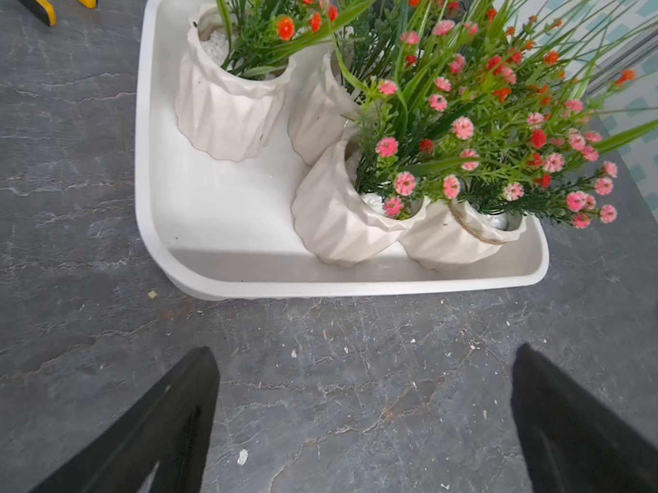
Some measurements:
Quick one: depth of the spot at (642, 384), in centimetres? 49.5
When you look at this picture and think about how far things are from the camera, which would you say is nearer, the spot at (123, 137) or the spot at (390, 374)? spot at (123, 137)
How far off is the spot at (301, 406) from whoever took this picture, in centimetres? 26.1
Find the distance between the spot at (490, 334) and the camera. (Unit: centimetres) 39.1
